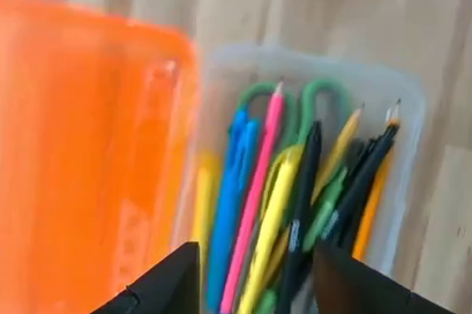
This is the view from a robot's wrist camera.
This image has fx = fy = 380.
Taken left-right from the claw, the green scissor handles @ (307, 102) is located 4.0 cm to the right.
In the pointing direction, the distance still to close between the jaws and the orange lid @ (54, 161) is 14.7 cm.
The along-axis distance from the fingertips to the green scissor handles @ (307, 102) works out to 14.9 cm.
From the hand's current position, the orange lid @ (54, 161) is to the left.
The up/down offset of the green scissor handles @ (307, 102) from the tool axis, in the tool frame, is 3.2 cm up.
